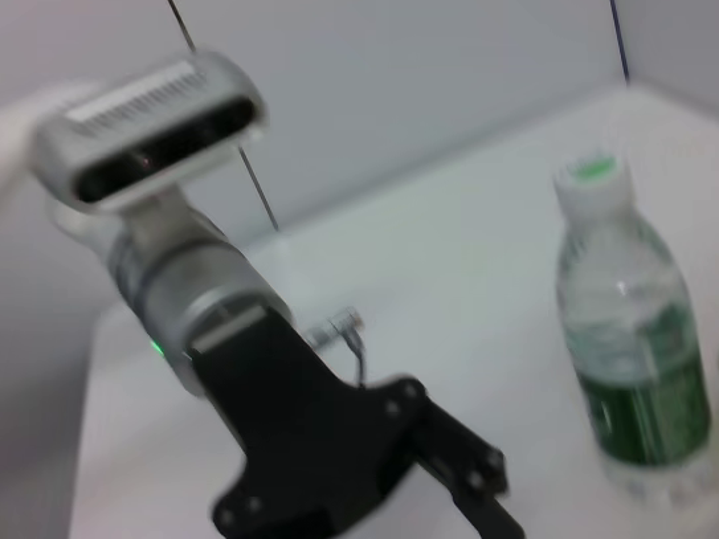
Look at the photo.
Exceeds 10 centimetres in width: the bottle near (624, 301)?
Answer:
nope
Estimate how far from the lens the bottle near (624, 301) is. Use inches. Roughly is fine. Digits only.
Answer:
14
